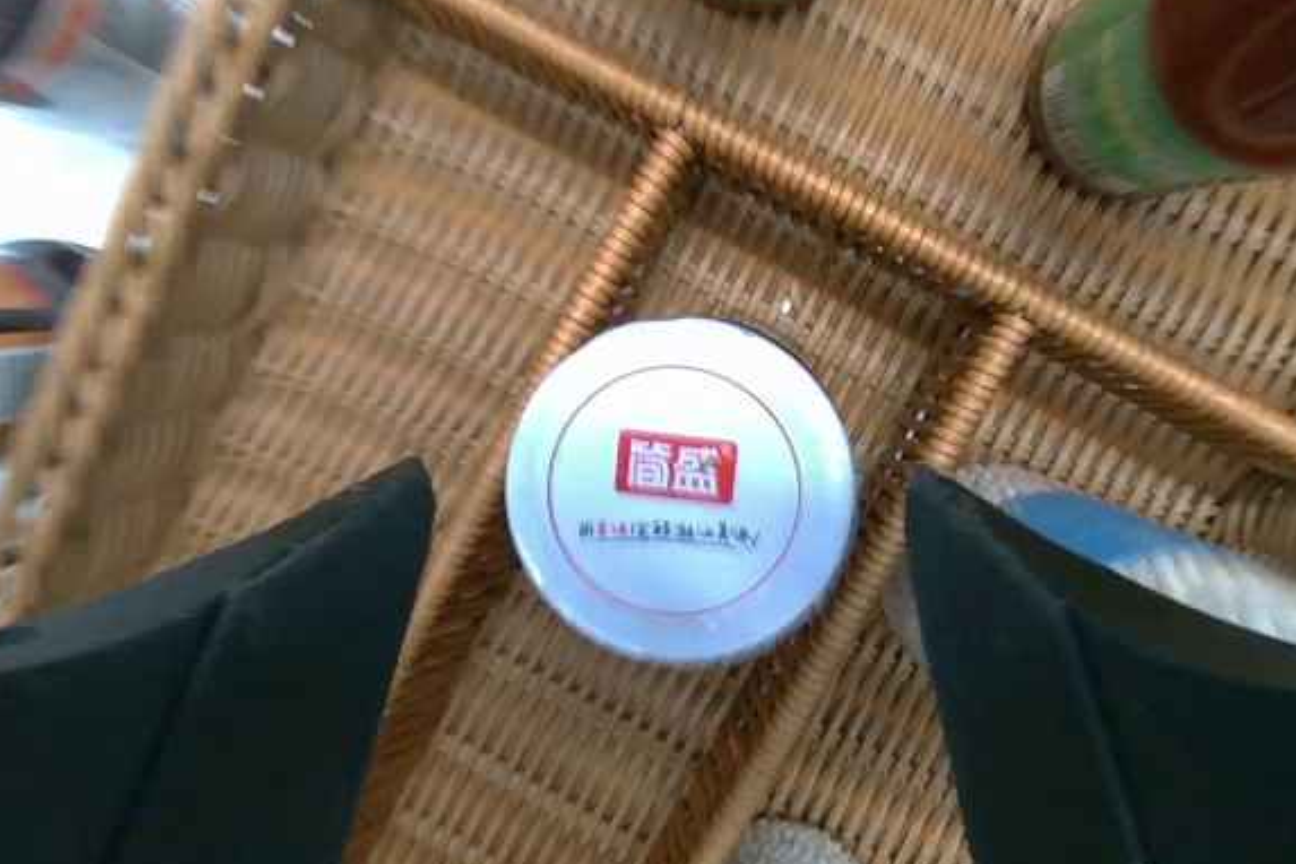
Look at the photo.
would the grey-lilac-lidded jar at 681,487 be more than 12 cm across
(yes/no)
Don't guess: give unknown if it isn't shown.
no
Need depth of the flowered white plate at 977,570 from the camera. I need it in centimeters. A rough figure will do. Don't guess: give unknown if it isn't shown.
unknown
